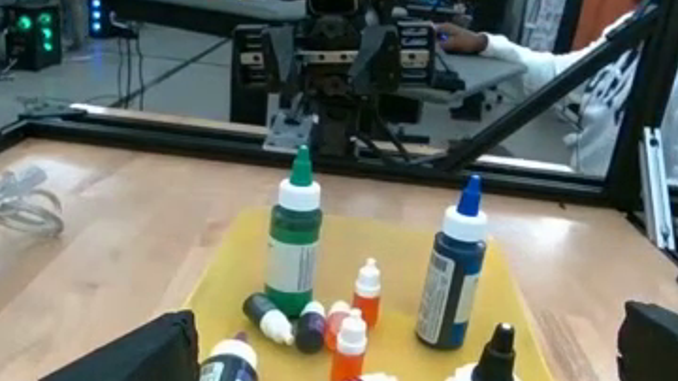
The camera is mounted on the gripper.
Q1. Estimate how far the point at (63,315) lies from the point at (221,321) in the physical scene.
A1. roughly 103mm

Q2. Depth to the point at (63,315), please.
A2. I'd say 397mm.

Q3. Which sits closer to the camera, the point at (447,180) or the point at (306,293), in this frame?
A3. The point at (306,293) is closest.

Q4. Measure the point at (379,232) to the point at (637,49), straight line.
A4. Somewhere around 487mm.

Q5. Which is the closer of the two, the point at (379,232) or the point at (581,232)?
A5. The point at (379,232) is closest.

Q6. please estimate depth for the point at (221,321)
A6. It's 406mm away.

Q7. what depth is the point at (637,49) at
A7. Estimated at 746mm.

